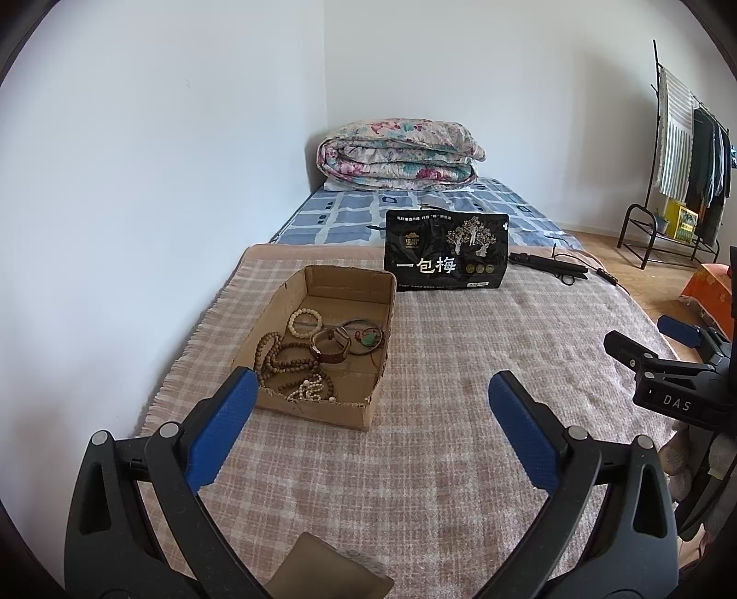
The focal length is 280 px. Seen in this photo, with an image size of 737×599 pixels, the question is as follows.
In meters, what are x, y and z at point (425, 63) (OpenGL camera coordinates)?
(0.315, 1.295, -1.218)

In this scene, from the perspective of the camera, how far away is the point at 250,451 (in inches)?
10.55

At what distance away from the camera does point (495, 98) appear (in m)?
1.29

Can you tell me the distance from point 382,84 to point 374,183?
0.72m

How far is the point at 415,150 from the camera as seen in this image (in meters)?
1.11

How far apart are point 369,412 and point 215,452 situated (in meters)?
0.22

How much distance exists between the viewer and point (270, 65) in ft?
2.06

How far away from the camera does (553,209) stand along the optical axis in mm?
1643

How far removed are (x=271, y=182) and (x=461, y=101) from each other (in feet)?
4.14

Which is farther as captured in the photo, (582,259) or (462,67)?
(462,67)

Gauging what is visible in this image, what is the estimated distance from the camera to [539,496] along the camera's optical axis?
203mm

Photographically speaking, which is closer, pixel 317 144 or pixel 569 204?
pixel 317 144

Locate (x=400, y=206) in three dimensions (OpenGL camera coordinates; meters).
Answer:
(0.110, 0.308, -1.001)

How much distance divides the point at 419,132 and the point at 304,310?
95.9 cm

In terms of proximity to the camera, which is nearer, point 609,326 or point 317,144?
point 609,326

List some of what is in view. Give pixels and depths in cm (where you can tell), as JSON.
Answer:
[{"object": "green pendant", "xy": [369, 339], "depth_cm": 41.4}, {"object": "black snack pouch", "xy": [446, 251], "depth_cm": 50.0}, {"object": "pink plaid blanket", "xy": [438, 360], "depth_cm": 38.7}, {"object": "open cardboard box", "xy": [364, 286], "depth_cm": 48.5}, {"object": "clothes rack", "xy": [677, 152]}, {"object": "brown bangle", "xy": [330, 347]}]

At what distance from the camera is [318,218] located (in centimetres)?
93.5

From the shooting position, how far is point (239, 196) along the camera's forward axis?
60.1cm
